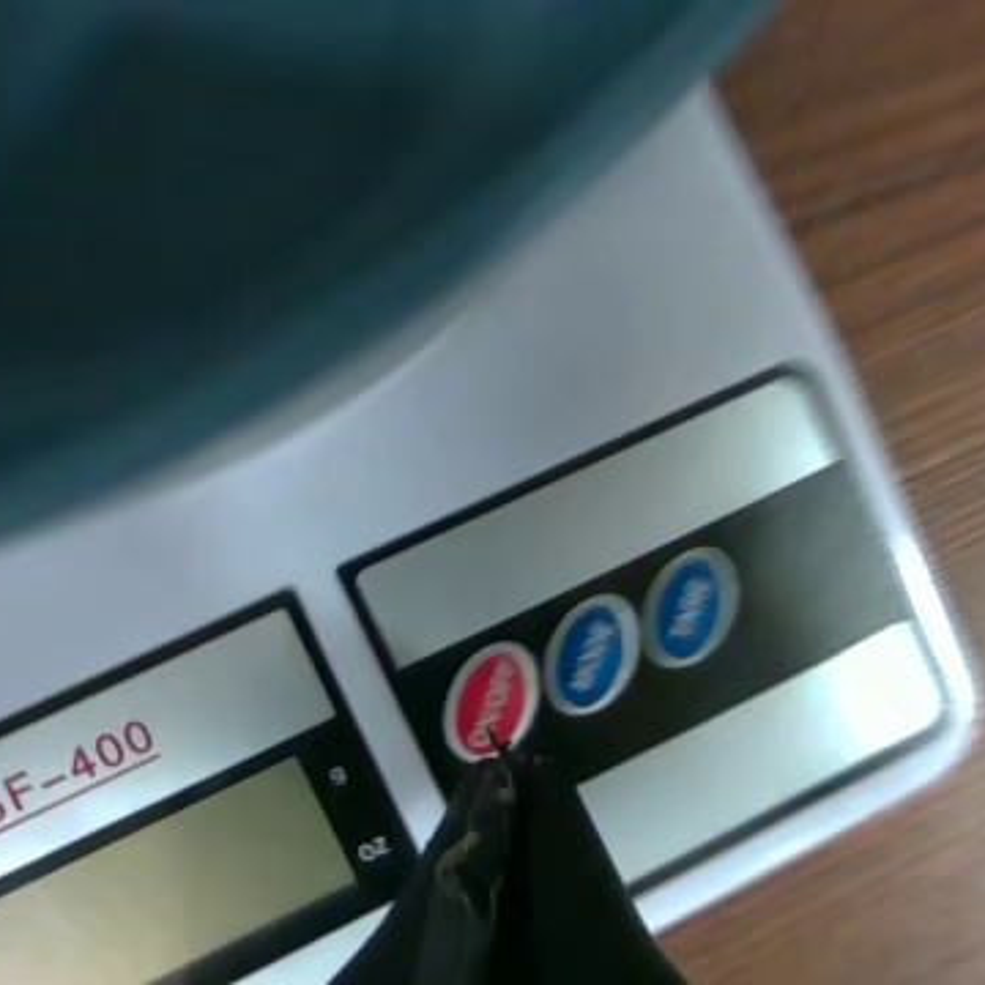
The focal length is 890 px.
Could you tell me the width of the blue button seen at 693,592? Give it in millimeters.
About 12 millimeters.
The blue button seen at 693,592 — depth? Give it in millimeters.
About 118 millimeters.
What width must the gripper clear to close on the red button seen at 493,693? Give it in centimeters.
About 1.2 centimeters.
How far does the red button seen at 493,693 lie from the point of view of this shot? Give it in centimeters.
About 11.5 centimeters.
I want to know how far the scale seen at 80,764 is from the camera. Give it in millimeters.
About 109 millimeters.
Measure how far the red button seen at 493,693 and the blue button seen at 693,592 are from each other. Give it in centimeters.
About 2.9 centimeters.
